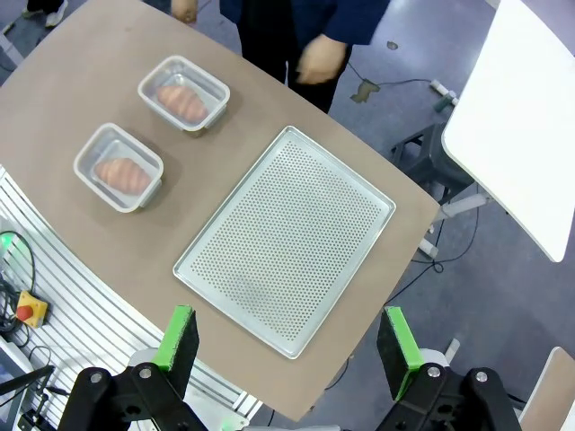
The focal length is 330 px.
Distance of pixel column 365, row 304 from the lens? 67.0 cm
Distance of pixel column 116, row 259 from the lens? 61.3 cm
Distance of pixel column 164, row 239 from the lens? 63.5 cm
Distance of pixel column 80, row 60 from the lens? 67.0 cm
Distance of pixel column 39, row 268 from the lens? 70.1 cm
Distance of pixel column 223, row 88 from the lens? 64.9 cm
